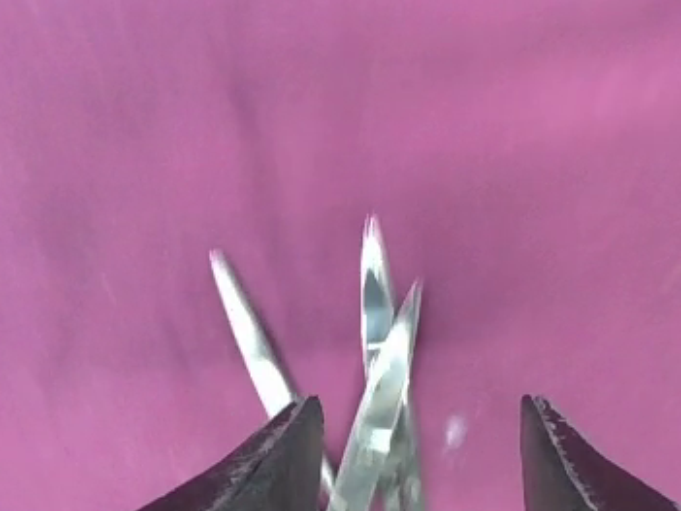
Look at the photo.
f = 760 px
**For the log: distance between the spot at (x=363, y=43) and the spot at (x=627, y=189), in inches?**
2.9 in

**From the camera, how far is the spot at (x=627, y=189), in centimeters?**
18.1 cm

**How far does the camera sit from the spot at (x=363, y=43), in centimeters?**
17.3 cm

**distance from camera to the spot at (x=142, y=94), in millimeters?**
181 mm

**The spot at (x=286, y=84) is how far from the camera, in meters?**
0.178 m

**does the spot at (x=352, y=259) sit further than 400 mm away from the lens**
no

